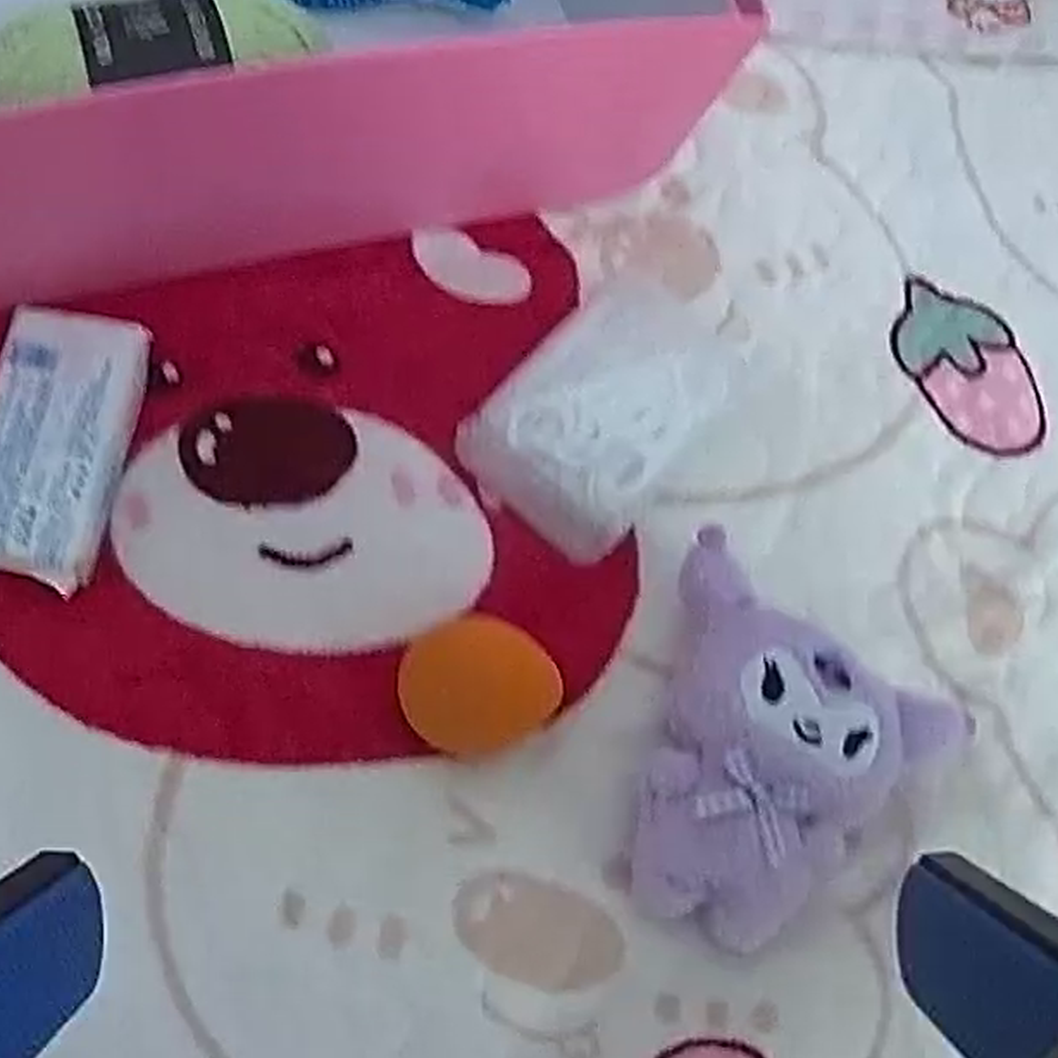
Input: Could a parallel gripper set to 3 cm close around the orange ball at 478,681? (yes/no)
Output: no
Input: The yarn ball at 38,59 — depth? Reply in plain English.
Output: The yarn ball at 38,59 appears at a camera distance of 33.7 cm.
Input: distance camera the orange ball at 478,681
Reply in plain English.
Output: The distance from the camera to the orange ball at 478,681 is 35.6 cm.
